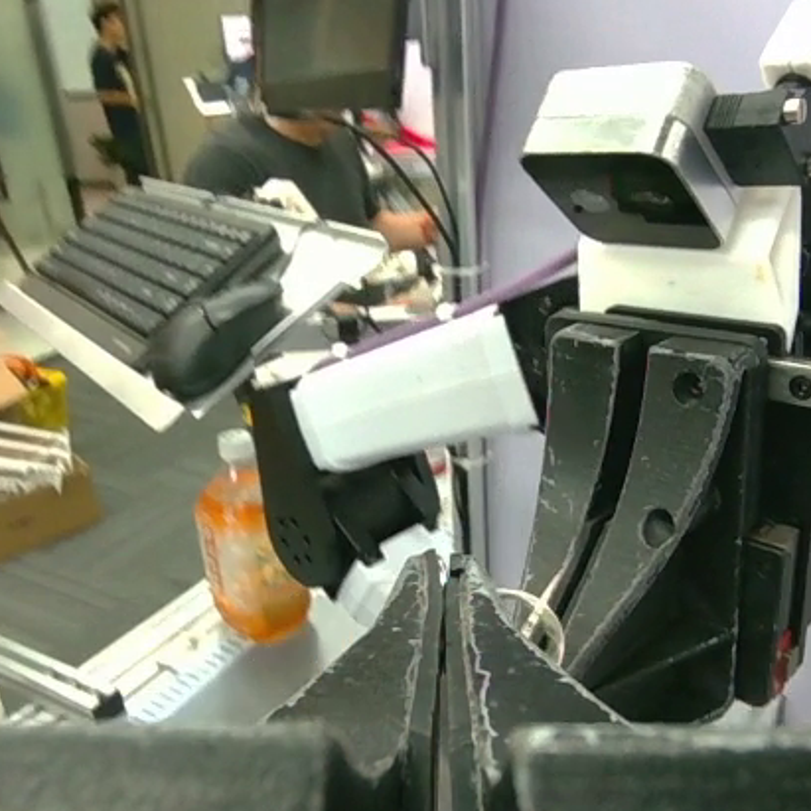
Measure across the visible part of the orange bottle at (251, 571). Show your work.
Real span: about 16.9 cm
Edges: (217, 477), (277, 639)
Apparent span = sqrt((277 - 217)^2 + (639 - 477)^2) = 173 px
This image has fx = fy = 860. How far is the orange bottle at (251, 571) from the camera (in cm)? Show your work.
Distance from the camera = focal length * real span / apparent span = 860 * 16.9 / 173 = 84.0 cm
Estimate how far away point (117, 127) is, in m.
4.205
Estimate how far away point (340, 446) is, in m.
0.452
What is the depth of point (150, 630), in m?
0.851
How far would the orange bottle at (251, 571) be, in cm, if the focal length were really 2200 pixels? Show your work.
Distance from the camera = focal length * real span / apparent span = 2200 * 16.9 / 173 = 214.9 cm
